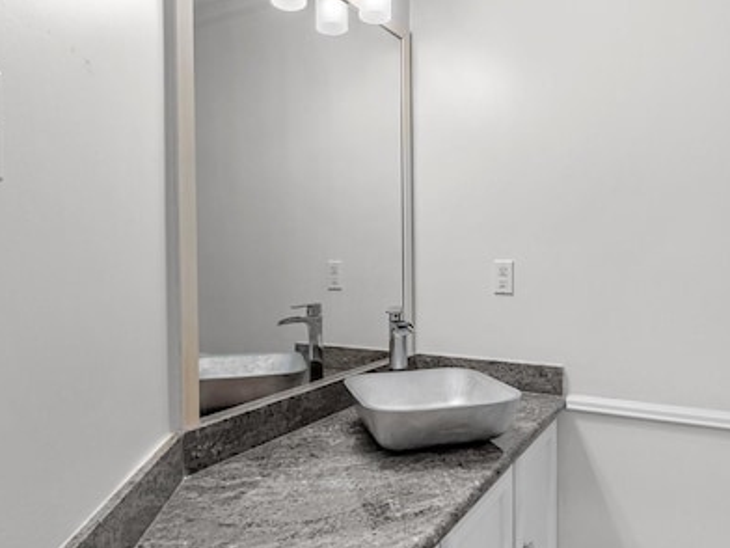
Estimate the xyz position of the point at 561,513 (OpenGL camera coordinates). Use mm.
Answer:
(661, -795, -1824)

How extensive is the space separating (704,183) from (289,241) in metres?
1.22

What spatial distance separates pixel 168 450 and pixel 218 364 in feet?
0.78

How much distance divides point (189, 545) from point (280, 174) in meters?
0.94

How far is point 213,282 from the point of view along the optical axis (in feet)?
4.20

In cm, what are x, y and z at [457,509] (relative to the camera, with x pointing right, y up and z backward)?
(18, -44, -104)

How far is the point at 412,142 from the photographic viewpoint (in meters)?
2.03

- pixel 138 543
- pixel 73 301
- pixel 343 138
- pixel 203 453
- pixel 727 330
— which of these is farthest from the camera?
pixel 343 138

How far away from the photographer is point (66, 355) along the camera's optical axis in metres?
0.78

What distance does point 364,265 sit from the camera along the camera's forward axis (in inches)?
73.1

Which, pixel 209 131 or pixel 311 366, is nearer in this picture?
pixel 209 131

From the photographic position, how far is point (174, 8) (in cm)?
115

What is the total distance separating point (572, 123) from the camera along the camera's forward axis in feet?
5.68

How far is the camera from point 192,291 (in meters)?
1.19

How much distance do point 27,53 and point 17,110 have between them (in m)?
0.08

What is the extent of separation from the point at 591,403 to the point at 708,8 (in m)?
1.25

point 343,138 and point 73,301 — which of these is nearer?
point 73,301

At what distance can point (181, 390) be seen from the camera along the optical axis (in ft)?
3.85

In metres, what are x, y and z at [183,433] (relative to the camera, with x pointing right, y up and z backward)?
(-0.37, -0.33, -1.19)

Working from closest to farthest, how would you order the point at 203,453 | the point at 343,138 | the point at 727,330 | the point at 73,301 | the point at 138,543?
the point at 73,301 < the point at 138,543 < the point at 203,453 < the point at 727,330 < the point at 343,138

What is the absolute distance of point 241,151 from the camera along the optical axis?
1.38m

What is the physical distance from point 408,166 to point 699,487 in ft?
4.58
